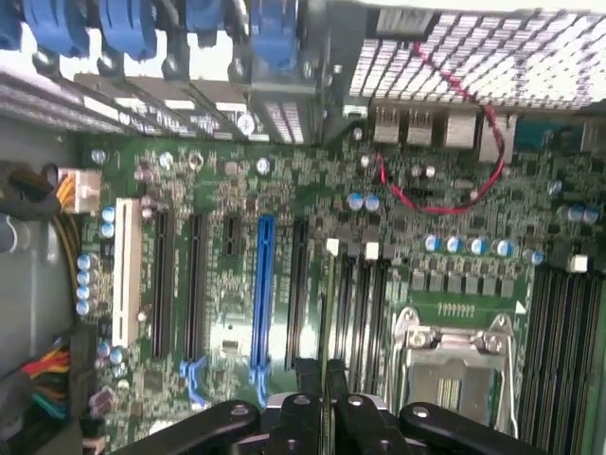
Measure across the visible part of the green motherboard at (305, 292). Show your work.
Actual size ≈ 27.0 cm
Opposite edges: (96, 292), (543, 292)
Apparent size = 543 - 96 = 447 px
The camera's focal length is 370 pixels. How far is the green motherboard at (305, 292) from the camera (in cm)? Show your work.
Depth = focal length × actual size / apparent size = 370 × 27.0 / 447 = 22.3 cm
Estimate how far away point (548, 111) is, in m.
0.182
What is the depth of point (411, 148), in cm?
21.6
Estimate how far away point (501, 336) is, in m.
0.220
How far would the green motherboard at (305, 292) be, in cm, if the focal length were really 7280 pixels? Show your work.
Depth = focal length × actual size / apparent size = 7280 × 27.0 / 447 = 439.7 cm
